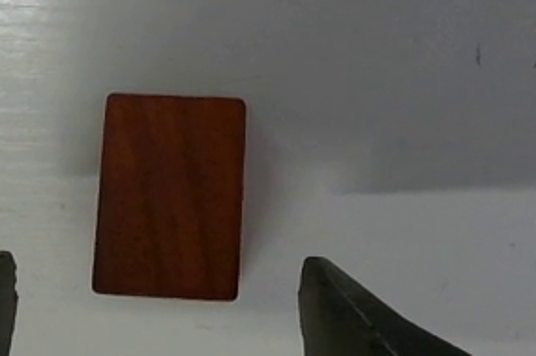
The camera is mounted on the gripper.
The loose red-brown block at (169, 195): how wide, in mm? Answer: 28mm.
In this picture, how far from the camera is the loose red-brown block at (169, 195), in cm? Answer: 14.5cm.
